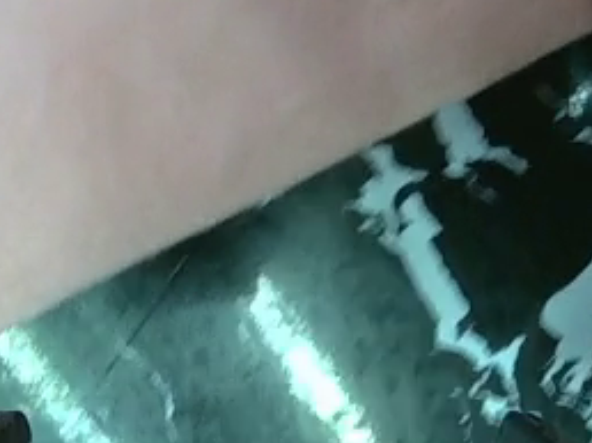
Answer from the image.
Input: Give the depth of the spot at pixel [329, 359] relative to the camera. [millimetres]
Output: Close to 166mm.
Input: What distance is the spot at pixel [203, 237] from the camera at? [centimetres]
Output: It's roughly 16.2cm from the lens.
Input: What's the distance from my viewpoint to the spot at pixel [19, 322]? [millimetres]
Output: 175mm from the camera.
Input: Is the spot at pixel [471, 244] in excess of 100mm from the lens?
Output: yes
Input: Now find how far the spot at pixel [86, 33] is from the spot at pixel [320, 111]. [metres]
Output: My estimate is 0.041m.
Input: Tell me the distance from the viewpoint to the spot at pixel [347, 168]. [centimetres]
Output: Depth: 15.3cm.
